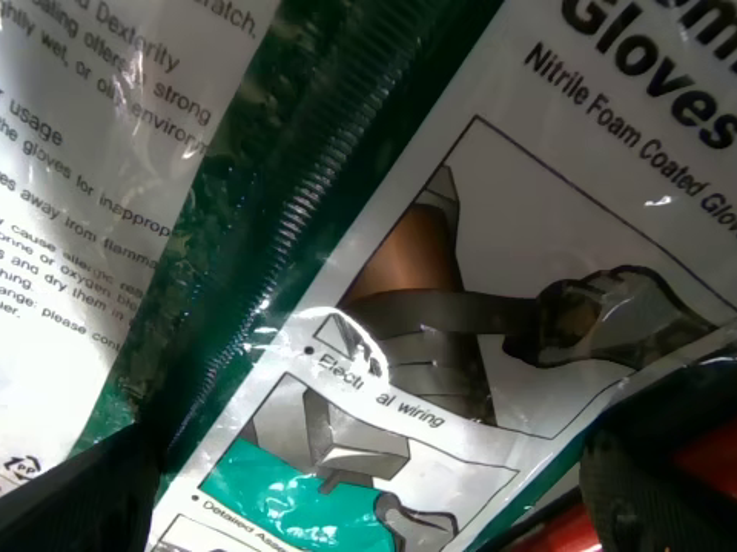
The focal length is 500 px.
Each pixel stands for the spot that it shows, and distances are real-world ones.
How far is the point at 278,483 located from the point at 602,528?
0.192ft

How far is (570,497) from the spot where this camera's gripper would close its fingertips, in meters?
0.042

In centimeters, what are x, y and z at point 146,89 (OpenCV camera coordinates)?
(-2.8, -2.4, 6.3)

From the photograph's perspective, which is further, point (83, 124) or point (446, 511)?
point (446, 511)

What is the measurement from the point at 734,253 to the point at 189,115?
0.076m

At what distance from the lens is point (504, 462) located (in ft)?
0.287

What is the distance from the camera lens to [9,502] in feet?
0.216

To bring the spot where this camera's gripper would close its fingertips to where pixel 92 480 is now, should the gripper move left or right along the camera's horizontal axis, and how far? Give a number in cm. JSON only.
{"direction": "left", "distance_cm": 4.2}

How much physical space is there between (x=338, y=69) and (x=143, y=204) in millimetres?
34

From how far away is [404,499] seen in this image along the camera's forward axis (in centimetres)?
9.2

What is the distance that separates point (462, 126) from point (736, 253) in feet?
0.140

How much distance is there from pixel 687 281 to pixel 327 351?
0.054 m

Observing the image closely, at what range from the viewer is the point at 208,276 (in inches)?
2.96

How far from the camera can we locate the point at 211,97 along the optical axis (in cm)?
6.3

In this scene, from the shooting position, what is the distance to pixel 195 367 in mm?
83

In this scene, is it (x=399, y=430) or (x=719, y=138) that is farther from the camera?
(x=399, y=430)

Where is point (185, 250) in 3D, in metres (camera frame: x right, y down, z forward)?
(-0.027, -0.004, 0.074)

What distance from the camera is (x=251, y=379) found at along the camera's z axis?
0.082m

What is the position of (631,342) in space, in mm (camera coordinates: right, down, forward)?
(40, 10, 76)

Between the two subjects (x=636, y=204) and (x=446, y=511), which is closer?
(x=636, y=204)

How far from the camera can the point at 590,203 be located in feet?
0.215

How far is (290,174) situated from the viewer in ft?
0.220

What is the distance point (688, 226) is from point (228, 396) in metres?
0.074

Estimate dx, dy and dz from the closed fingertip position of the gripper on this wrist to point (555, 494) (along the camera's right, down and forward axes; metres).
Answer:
(0.037, 0.009, 0.001)
